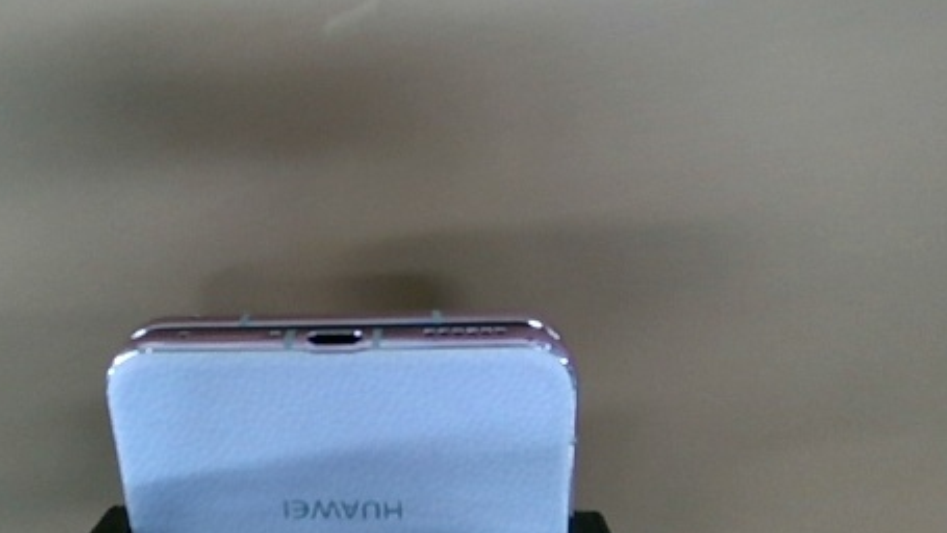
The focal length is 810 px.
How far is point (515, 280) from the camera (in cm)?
18.7
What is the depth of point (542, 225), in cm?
18.3
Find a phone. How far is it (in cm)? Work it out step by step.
Location: (346, 486)
Edge pixels: (130, 519), (567, 519)
Size in pixels = 567 - 130 = 437 px
Real size ≈ 7.2 cm
Depth = focal length × real size / size in pixels = 810 × 7.2 / 437 = 13.3 cm
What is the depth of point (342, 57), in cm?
17.0
